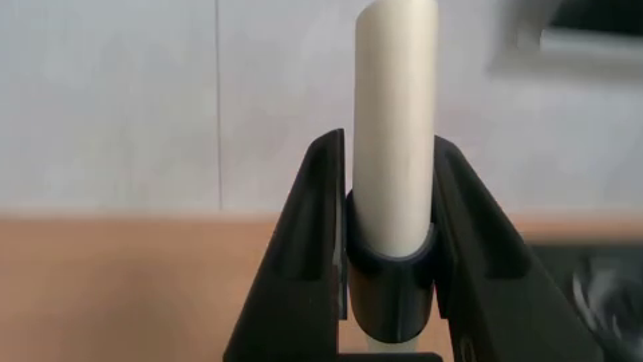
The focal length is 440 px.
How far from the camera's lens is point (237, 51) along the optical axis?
2.051 ft

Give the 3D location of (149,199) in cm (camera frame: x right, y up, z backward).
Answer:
(-29.0, -3.0, -76.1)

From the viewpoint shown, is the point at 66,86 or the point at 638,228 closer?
the point at 66,86

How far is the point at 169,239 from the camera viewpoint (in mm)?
708

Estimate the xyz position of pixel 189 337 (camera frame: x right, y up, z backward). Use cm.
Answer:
(-16.6, -19.8, -57.2)

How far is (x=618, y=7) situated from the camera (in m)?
0.52

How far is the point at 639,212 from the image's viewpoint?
95.2cm

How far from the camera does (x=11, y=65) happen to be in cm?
60.8

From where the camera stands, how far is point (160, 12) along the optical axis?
1.922 ft

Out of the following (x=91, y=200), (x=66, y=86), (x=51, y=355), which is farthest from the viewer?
(x=91, y=200)

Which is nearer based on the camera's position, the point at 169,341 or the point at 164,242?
the point at 169,341

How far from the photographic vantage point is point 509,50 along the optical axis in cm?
66.3

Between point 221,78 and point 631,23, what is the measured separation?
0.57 meters

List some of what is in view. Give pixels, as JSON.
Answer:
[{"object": "knife", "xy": [395, 124]}]

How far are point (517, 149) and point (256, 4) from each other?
52.3 cm

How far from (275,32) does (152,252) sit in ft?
1.24

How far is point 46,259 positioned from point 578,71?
87.3 centimetres

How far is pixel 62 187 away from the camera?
731mm
